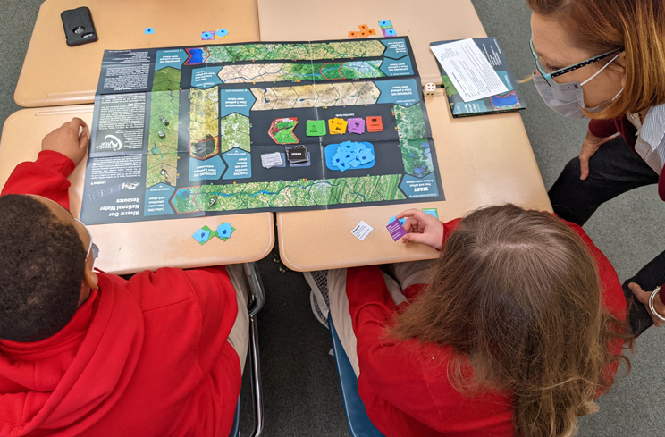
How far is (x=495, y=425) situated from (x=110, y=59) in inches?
59.5

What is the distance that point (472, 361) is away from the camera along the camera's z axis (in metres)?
0.83

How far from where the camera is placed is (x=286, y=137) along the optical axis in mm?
1303

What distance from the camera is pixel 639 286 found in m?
1.47

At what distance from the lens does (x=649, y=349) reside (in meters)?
1.79

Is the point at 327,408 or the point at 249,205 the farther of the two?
the point at 327,408

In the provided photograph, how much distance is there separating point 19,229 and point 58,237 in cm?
6

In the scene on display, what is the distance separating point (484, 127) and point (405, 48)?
0.40 metres

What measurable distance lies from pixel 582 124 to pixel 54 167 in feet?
7.82

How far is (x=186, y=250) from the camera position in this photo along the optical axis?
1.15 meters

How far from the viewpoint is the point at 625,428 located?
65.5 inches

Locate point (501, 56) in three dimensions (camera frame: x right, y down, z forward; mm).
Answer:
(589, -562, 1495)

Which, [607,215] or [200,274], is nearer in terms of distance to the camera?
[200,274]

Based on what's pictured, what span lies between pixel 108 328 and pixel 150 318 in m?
0.10

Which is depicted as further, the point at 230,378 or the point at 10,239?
the point at 230,378

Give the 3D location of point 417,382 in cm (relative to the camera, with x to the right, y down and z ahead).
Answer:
(17, 32, 86)

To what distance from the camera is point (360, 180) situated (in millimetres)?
1260

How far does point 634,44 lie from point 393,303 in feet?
2.67

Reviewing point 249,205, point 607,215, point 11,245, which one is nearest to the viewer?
point 11,245

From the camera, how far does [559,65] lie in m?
1.04

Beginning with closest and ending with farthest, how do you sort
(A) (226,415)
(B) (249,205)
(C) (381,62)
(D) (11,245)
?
1. (D) (11,245)
2. (A) (226,415)
3. (B) (249,205)
4. (C) (381,62)

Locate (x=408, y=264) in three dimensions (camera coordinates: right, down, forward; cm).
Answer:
(23, 14, 132)

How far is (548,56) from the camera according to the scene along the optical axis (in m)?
1.04
